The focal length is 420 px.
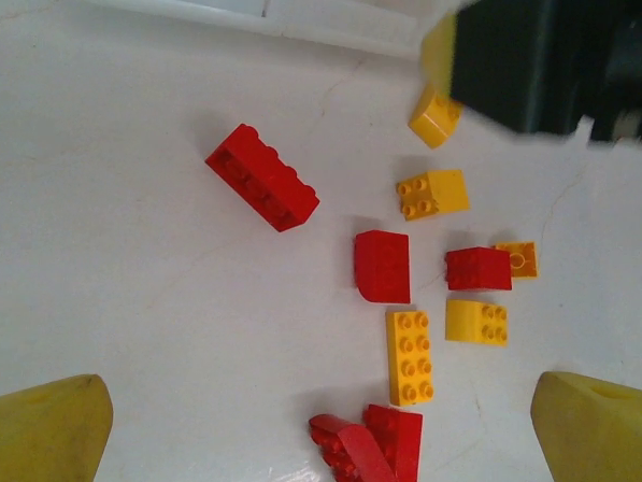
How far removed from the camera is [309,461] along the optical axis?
0.836 feet

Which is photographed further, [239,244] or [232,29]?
[232,29]

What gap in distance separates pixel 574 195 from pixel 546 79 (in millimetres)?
385

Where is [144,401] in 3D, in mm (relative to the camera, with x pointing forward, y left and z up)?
(212, 89, -81)

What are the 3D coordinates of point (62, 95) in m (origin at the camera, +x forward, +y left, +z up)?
(0.213, 0.133, 0.075)

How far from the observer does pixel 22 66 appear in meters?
0.20

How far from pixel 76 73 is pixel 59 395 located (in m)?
0.20

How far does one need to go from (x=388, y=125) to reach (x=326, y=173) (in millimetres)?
78

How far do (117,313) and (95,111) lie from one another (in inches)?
4.22

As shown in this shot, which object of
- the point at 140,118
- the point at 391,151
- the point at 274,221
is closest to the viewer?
the point at 140,118

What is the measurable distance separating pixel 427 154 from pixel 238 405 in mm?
243

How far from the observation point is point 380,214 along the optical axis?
0.32 metres

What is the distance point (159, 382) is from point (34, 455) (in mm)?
155

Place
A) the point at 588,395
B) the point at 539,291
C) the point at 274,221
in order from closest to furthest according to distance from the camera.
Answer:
the point at 588,395 → the point at 274,221 → the point at 539,291

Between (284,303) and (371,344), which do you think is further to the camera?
(371,344)

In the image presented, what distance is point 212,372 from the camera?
232mm

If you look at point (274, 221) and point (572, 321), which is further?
point (572, 321)

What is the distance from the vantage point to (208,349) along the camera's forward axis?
0.23 m

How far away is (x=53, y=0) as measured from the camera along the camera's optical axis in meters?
0.22

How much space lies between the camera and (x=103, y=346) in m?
0.21

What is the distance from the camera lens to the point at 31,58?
0.681 feet

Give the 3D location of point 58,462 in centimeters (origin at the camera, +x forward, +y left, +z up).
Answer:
(7.7, 4.9, -4.1)

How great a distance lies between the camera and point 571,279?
1.460 feet
